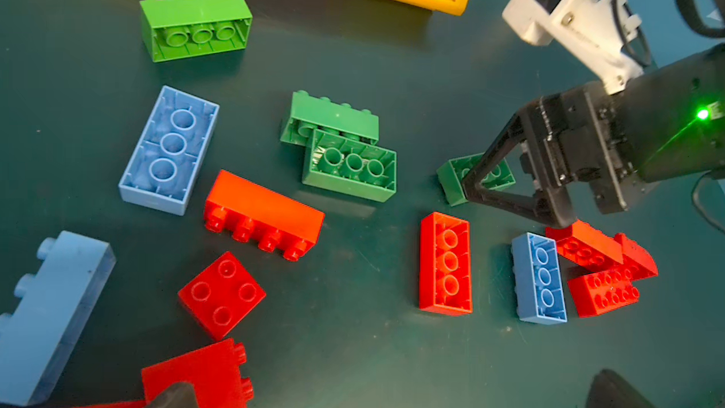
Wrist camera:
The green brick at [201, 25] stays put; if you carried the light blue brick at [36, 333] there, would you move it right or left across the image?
Right
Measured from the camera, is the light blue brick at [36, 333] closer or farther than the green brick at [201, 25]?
Closer
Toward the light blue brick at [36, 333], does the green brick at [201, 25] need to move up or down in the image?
Down
